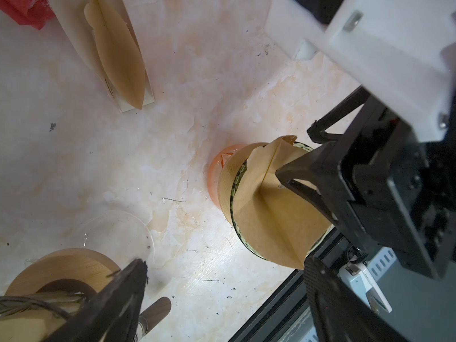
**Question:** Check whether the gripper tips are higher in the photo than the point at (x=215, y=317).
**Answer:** yes

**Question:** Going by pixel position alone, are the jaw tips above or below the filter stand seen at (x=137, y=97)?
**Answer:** below

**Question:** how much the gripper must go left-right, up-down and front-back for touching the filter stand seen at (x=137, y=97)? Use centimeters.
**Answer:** left by 11.1cm; up by 4.6cm; forward by 20.3cm

